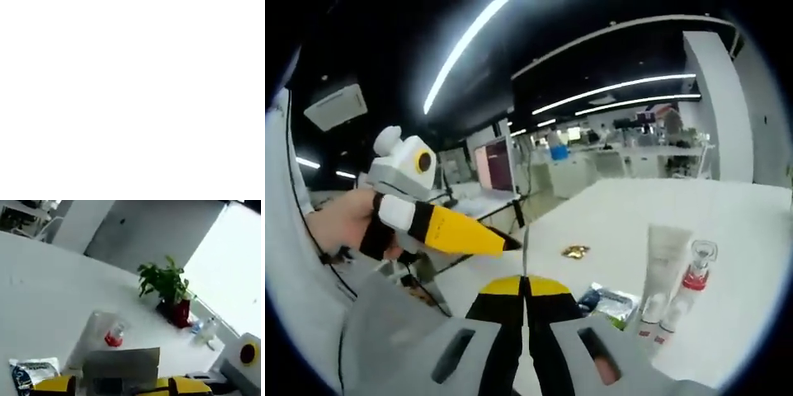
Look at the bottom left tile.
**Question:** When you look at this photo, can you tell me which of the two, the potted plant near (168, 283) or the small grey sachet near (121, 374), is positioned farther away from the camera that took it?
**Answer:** The potted plant.

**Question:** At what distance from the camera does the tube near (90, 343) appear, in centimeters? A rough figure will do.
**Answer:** 29 cm.

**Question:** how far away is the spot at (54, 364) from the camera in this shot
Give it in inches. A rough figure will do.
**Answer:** 13 in.

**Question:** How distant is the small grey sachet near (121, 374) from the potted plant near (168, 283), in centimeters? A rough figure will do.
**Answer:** 94 cm.

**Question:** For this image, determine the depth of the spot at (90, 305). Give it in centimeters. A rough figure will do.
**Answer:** 66 cm.

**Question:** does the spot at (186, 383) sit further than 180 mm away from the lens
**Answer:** No.

